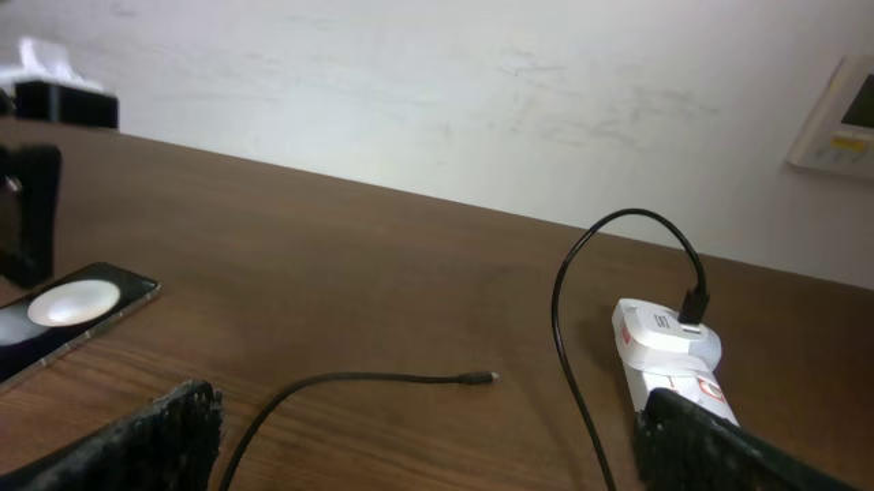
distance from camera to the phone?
31.0 cm
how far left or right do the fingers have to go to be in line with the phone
27.6 cm to the left
